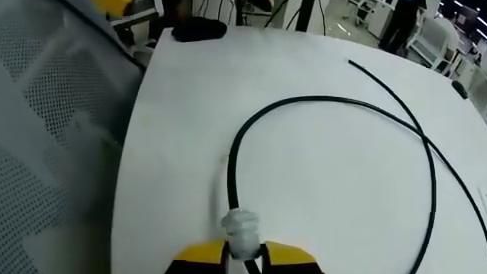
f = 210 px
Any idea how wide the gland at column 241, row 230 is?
Probably around 21 mm.
